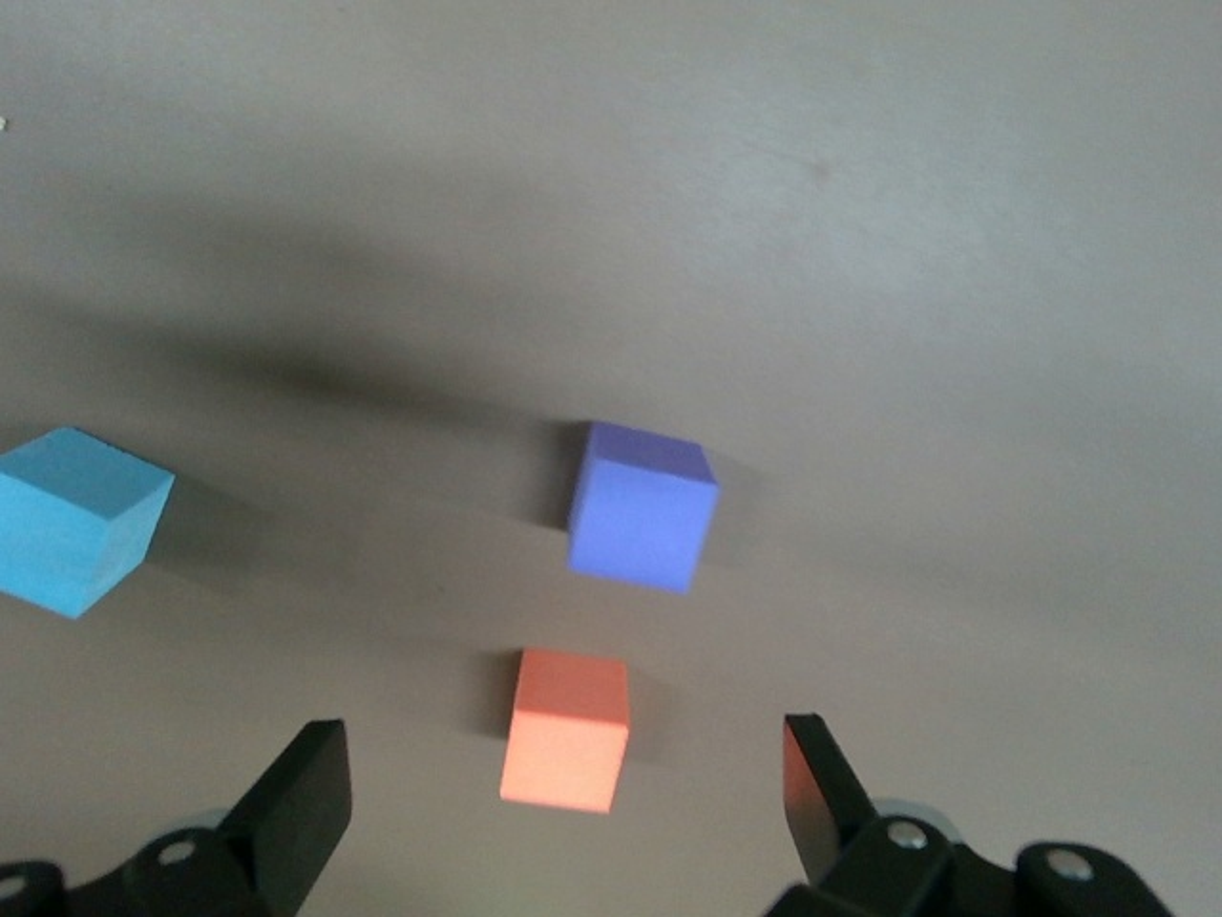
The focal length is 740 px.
Suppose the blue block at (x=83, y=505) slid a tiny bit right within the picture. Would its on-screen distance from the orange block at (x=569, y=702) grow?

No

Claim one: the orange block at (x=569, y=702) sits left of the blue block at (x=83, y=505). Claim two: the orange block at (x=569, y=702) sits right of the blue block at (x=83, y=505). Which claim is true, the first claim or the second claim?

The second claim

